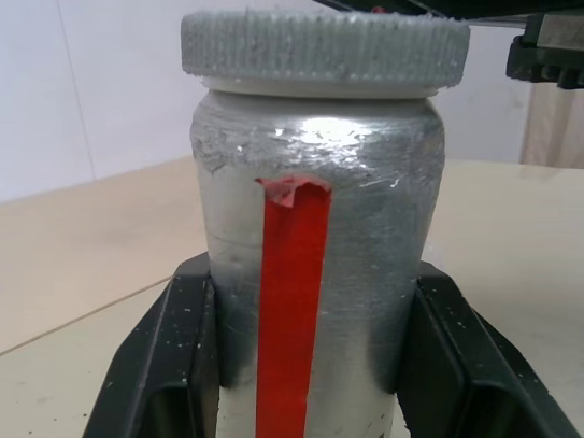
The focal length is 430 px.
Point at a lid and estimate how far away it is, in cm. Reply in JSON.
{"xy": [325, 47], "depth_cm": 5.6}
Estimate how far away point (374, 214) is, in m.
0.062
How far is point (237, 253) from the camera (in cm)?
6.9
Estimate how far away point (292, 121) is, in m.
0.061
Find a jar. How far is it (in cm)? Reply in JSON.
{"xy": [315, 292], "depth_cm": 6.4}
